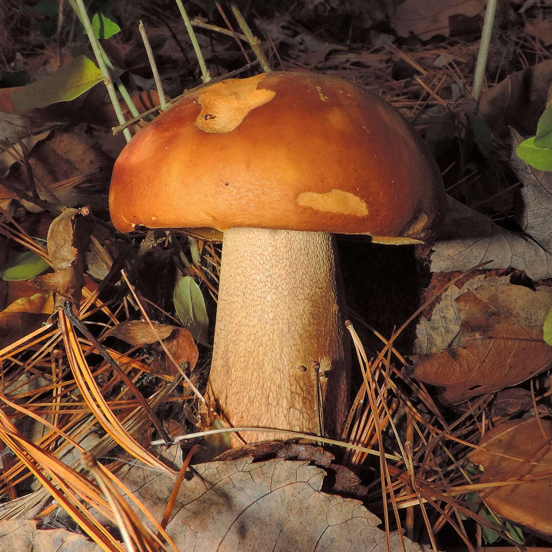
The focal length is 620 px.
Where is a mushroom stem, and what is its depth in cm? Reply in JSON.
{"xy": [281, 334], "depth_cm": 22.2}
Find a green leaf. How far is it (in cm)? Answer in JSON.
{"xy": [58, 85], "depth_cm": 25.3}
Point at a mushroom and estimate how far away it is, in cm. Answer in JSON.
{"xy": [280, 226], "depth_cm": 19.8}
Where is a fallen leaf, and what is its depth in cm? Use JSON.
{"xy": [169, 339], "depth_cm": 24.4}
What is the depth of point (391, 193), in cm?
20.2
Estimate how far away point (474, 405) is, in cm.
24.4
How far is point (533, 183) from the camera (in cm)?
26.6
